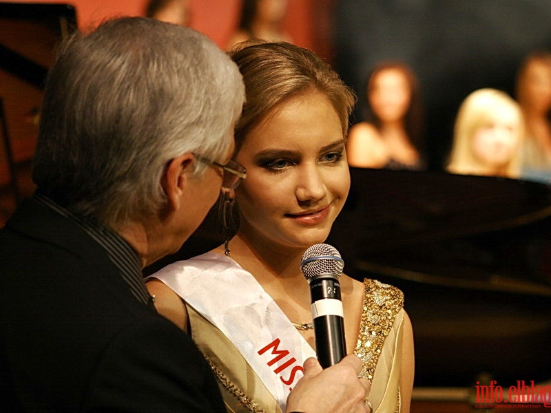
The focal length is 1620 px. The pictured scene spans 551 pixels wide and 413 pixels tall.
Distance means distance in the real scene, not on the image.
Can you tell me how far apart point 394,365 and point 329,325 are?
85 cm

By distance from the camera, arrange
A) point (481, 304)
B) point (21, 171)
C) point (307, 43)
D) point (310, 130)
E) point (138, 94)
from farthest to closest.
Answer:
point (307, 43)
point (481, 304)
point (21, 171)
point (310, 130)
point (138, 94)

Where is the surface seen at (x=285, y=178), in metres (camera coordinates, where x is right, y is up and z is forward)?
(0.02, 0.06, 3.37)

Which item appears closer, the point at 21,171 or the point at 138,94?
the point at 138,94

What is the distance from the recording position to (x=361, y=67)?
526 inches

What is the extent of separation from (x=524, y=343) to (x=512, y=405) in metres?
0.44

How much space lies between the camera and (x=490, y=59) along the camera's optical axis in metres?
13.9

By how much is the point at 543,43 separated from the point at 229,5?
3.43 m

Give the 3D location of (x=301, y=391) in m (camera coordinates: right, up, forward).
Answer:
(0.04, -0.32, 2.81)

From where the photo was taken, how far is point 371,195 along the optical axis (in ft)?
22.9

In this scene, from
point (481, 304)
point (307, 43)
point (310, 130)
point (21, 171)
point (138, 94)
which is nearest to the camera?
point (138, 94)

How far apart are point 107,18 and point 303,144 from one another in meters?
0.66

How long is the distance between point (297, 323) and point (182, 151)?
120cm

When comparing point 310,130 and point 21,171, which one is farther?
point 21,171

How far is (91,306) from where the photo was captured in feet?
7.65

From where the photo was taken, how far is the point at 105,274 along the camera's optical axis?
2434 mm

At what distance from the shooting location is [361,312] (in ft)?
12.6

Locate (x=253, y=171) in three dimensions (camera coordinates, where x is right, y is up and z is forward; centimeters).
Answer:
(-5, 7, 339)

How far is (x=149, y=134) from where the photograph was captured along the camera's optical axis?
2.47 meters

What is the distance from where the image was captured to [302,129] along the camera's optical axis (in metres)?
3.38

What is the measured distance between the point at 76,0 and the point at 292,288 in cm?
504

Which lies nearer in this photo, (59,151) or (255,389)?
(59,151)

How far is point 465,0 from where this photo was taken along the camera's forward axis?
14004mm
